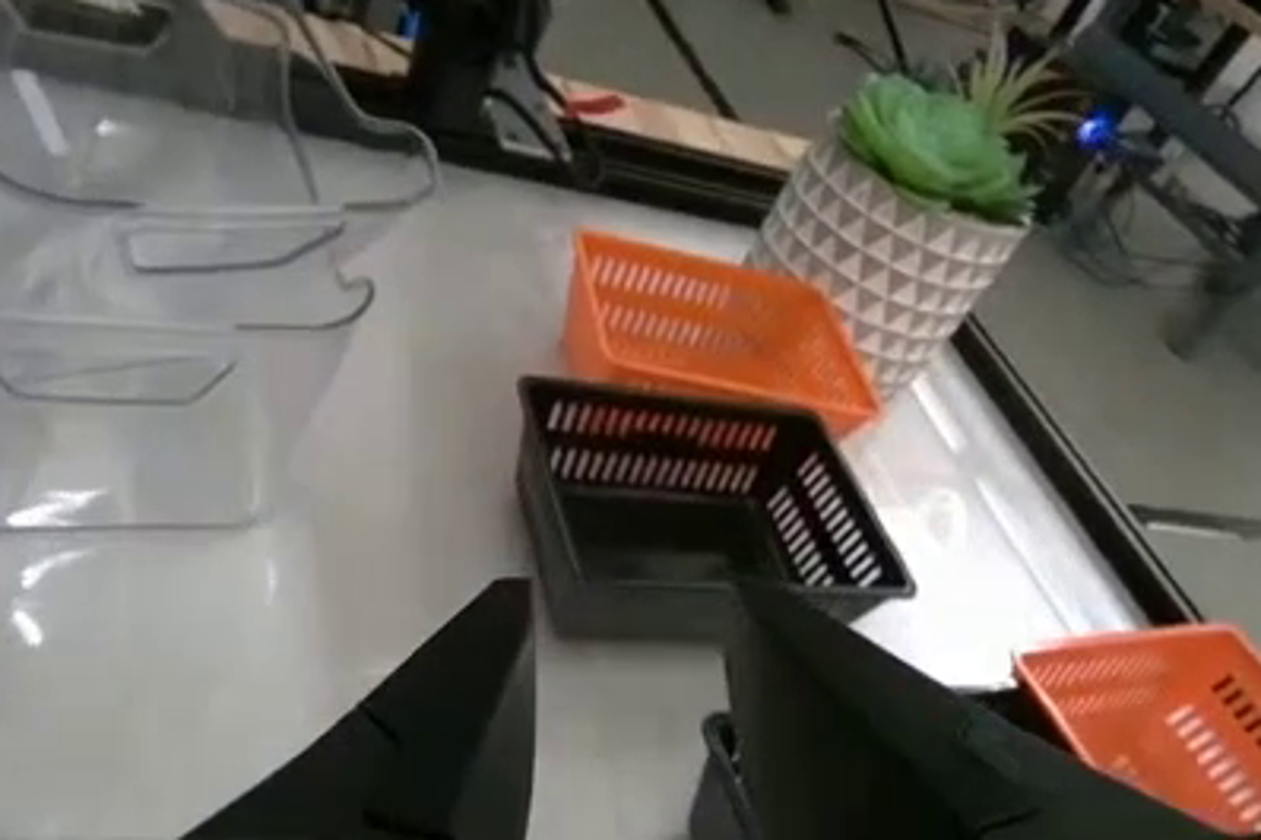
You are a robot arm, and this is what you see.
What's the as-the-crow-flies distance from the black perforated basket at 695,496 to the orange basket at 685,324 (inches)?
5.0 in

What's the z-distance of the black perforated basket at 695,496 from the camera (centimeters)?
50.5 cm

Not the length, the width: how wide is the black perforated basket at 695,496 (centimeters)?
15.5 cm

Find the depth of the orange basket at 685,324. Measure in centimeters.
58.9 cm

